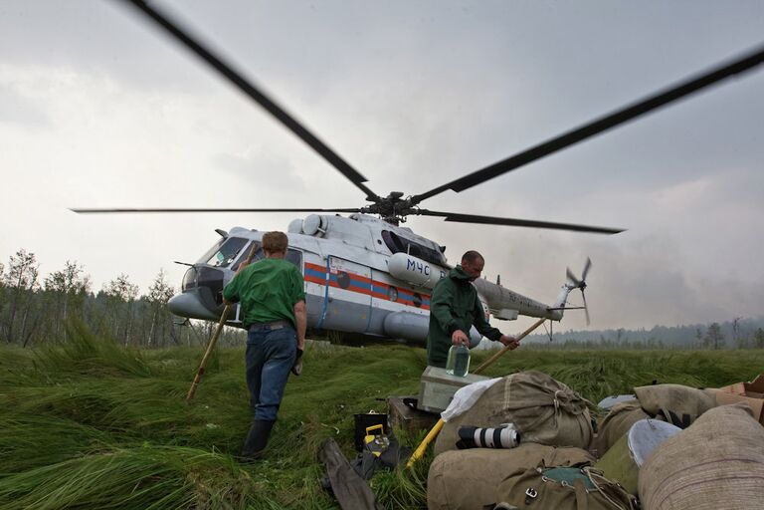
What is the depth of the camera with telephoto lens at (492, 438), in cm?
259.2
